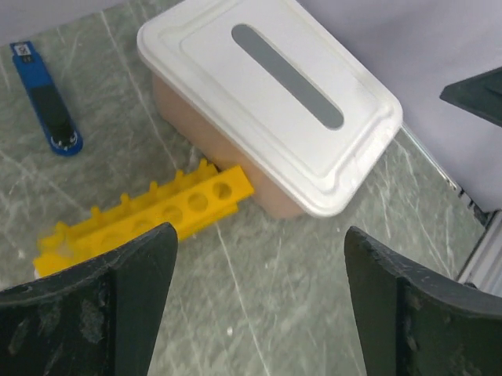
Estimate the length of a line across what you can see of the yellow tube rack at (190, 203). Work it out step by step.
Physical size ≈ 22.7 cm
Edges: (34, 267), (246, 177)
Size in pixels = √((246 - 34)² + (267 - 177)²) = 230 px
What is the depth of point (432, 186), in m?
0.636
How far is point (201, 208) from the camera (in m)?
0.383
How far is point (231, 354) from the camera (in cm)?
42.6
